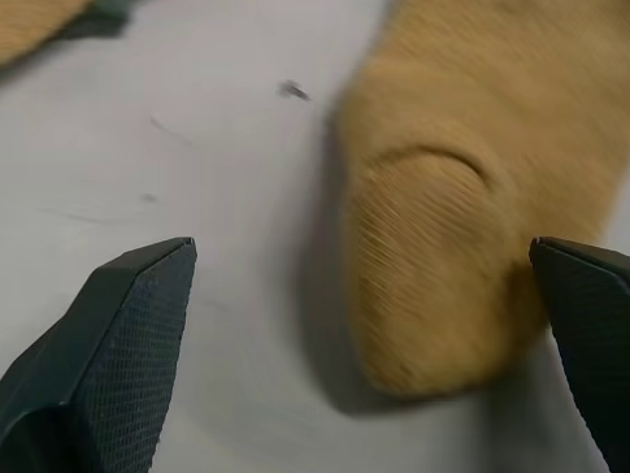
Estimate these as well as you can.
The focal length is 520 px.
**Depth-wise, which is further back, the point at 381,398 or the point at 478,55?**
Between the point at 381,398 and the point at 478,55, the one lying at greater depth is the point at 478,55.

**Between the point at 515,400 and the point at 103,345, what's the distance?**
Straight-line distance, the point at 515,400 to the point at 103,345: 2.8 inches.

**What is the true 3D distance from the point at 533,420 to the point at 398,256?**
The point at 533,420 and the point at 398,256 are 1.5 inches apart.

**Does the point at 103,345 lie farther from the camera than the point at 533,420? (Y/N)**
N.

